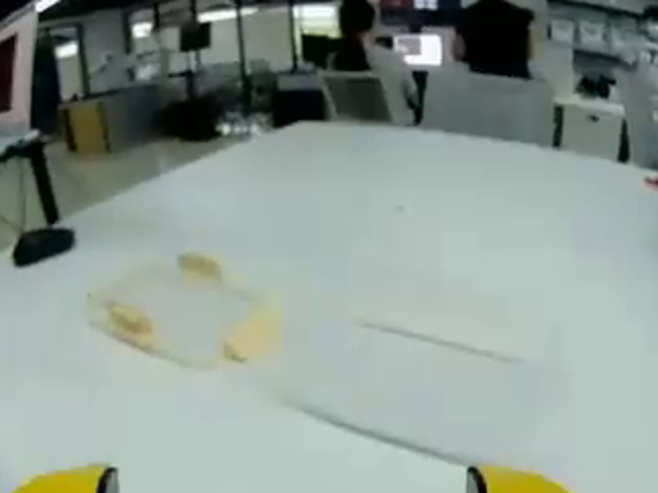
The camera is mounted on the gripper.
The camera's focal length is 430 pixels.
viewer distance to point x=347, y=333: 354mm
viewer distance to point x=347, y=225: 556mm
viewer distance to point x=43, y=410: 260mm
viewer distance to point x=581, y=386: 279mm
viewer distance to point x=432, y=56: 3166mm
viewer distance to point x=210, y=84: 4927mm
